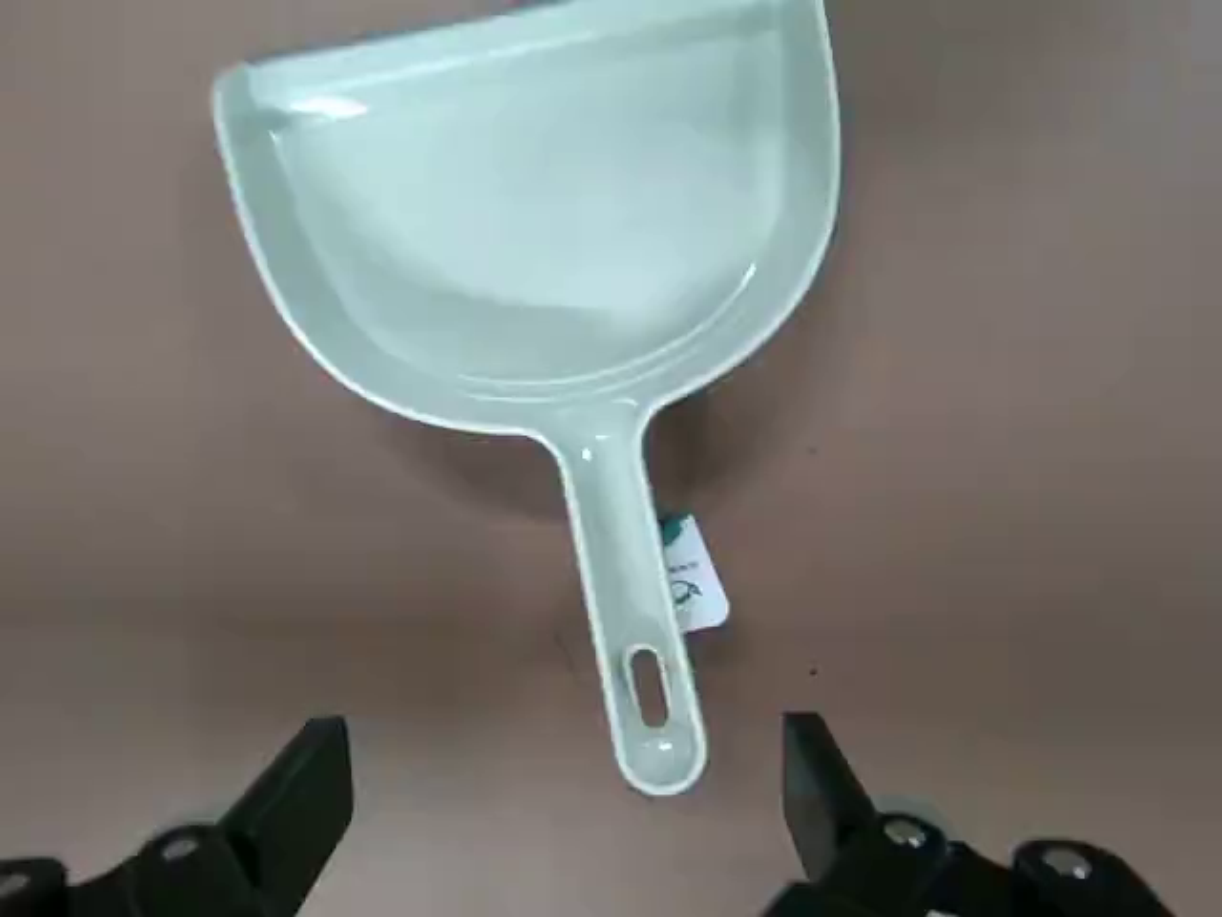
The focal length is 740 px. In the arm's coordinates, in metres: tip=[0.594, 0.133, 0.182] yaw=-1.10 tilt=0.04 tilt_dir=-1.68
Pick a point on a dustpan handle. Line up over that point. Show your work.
Dustpan handle: pixel (596, 444)
Spot straight below the gripper: (580, 580)
Offset right in the picture ≈ 0.006 m
Offset up in the picture ≈ 0.045 m
Picture right, in the arm's axes = (cos(yaw), sin(yaw)) = (cos(-1.10), sin(-1.10)) = (0.454, -0.891)
Picture up, in the arm's axes = (-sin(yaw), cos(yaw)) = (0.891, 0.454)
Move = offset right × picture right + offset up × picture up = 0.006 × (0.454, -0.891) + 0.045 × (0.891, 0.454) = (0.043, 0.015) m
New position = tip + move = (0.594, 0.133) + (0.043, 0.015) = (0.637, 0.148) m
Distance to move = √(0.043² + 0.015²) = 0.046 m
Lined up already (within 0.02 m)? 0.046 ≥ 0.02, so no
